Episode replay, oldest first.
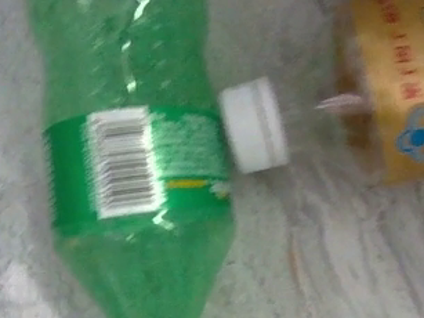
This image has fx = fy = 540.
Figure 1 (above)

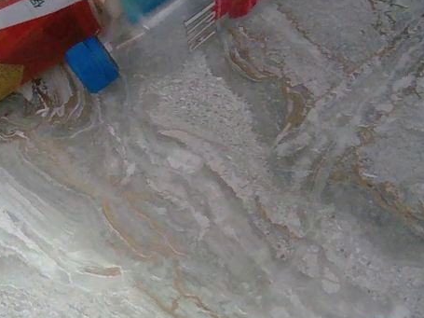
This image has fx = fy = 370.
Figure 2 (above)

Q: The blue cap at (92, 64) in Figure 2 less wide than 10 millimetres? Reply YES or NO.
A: NO.
